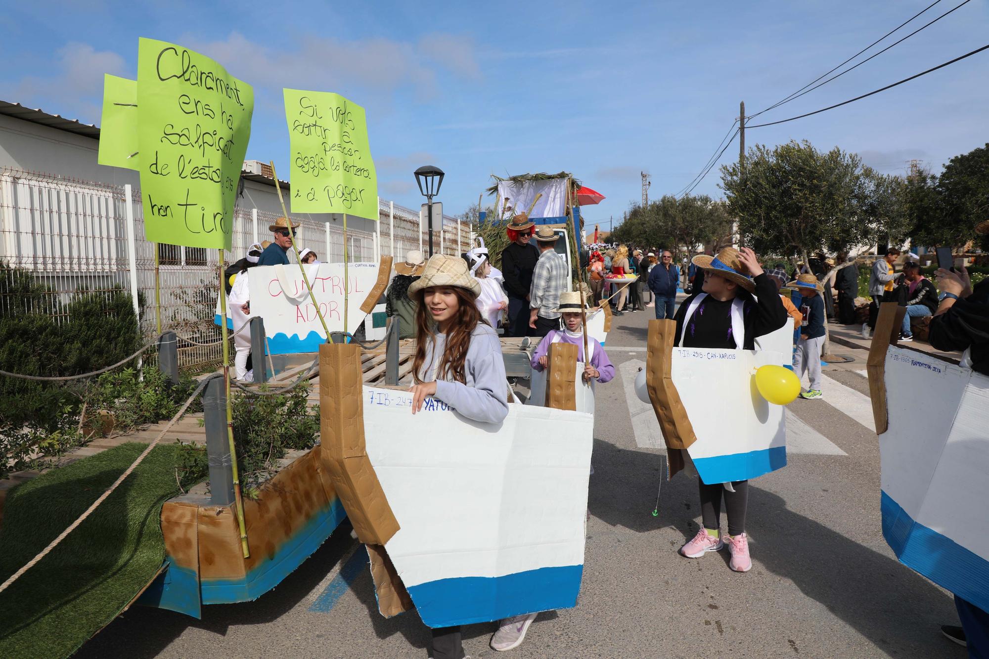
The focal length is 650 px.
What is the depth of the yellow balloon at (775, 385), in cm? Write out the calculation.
Edge pixels: (755, 385), (800, 385)
Actual span ≈ 24.6 cm
Span in pixels = 800 − 755 = 45 px
Distance = focal length × actual span / span in pixels = 650 × 24.6 / 45 = 355.3 cm
